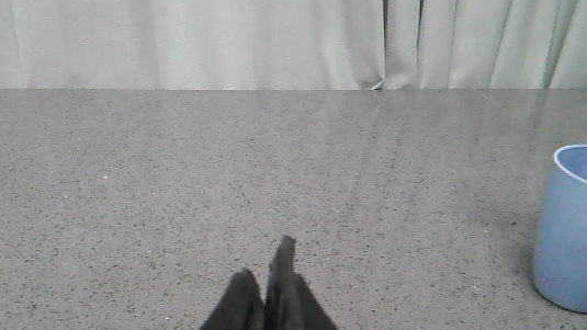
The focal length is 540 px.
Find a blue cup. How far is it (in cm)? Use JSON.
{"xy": [577, 257], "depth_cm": 37.0}
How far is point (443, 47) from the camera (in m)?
0.826
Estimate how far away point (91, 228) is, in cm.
46.5
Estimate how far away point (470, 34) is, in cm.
82.2
